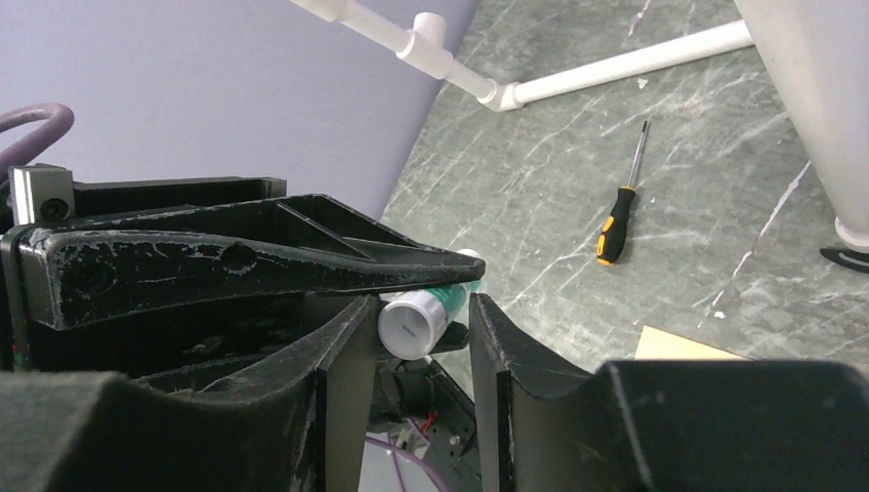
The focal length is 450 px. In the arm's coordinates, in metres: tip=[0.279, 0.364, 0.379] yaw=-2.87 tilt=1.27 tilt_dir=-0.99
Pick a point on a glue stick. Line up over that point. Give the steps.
Glue stick: at (417, 315)
Where the gripper would land: (425, 299)
Gap right in the image ≈ 0.004 m
Gap up in the image ≈ -0.006 m
Image right, in the arm's axes = (cos(yaw), sin(yaw)) = (cos(-2.87), sin(-2.87)) = (-0.963, -0.268)
Image up, in the arm's axes = (-sin(yaw), cos(yaw)) = (0.268, -0.963)
Move = gap right · image right + gap up · image up = 0.004 · (-0.963, -0.268) + (-0.006) · (0.268, -0.963) = (-0.005, 0.005) m
New position = tip + move = (0.279, 0.364) + (-0.005, 0.005) = (0.274, 0.369) m
Length of the move = √((-0.005)² + 0.005²) = 0.007 m
Lined up to begin with (within 0.02 m)? 0.007 < 0.02, so yes
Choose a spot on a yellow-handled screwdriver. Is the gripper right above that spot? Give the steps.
Yellow-handled screwdriver: at (614, 235)
Where the gripper would land: (425, 299)
Gap right in the image ≈ -0.079 m (as if seen from straight overhead; perspective puts the point's pixel right of the landing spot)
Gap up in the image ≈ 0.111 m
Image right, in the arm's axes = (cos(yaw), sin(yaw)) = (cos(-2.87), sin(-2.87)) = (-0.963, -0.268)
Image up, in the arm's axes = (-sin(yaw), cos(yaw)) = (0.268, -0.963)
Move = gap right · image right + gap up · image up = -0.079 · (-0.963, -0.268) + 0.111 · (0.268, -0.963) = (0.106, -0.086) m
New position = tip + move = (0.279, 0.364) + (0.106, -0.086) = (0.385, 0.278) m
Length of the move = √(0.106² + (-0.086)²) = 0.136 m
Lined up (within 0.02 m)? 0.136 ≥ 0.02, so no
